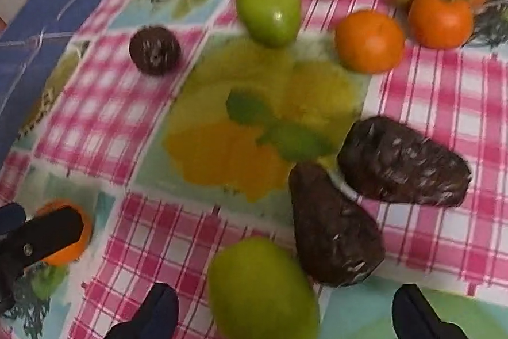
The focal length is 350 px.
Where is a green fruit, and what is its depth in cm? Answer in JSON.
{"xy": [260, 293], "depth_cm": 11.6}
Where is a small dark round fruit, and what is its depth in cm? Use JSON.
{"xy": [154, 49], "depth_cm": 19.3}
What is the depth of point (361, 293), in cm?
13.9
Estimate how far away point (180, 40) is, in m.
0.227
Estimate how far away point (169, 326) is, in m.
0.099
